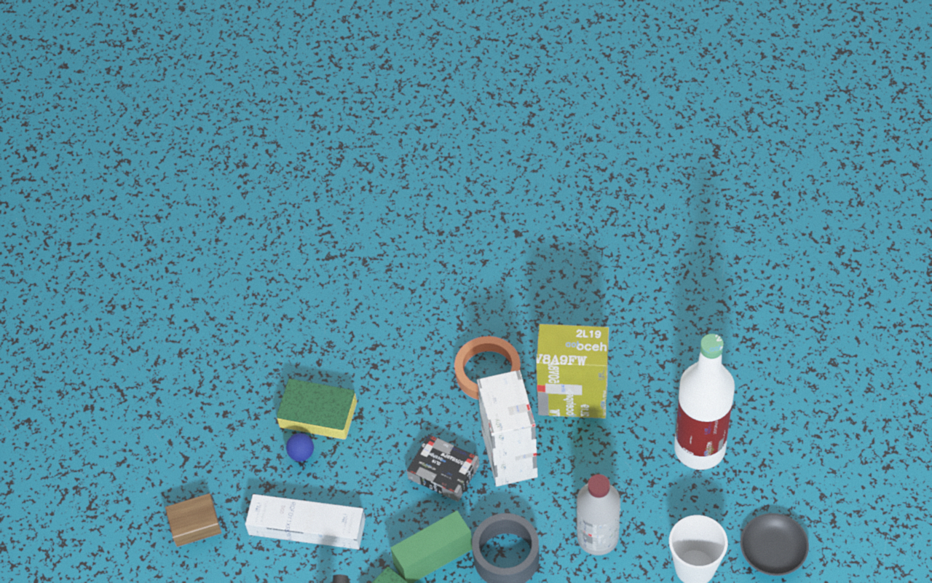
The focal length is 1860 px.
**How much distance separates the camera from the ball at [300, 447]? Tell me briefly.**
Estimated at 2.76 metres.

**How long would a straight line from the box at [572, 370] to the spot at [435, 452] be? Tell me briefly.**
About 0.24 metres apart.

**i need the depth for the block at [193, 519]
Answer in a sentence.**
Its depth is about 2.71 metres.

**So how far away from us is the box at [572, 370] in this picture? Answer in a sentence.**
It's roughly 2.69 metres from the lens.

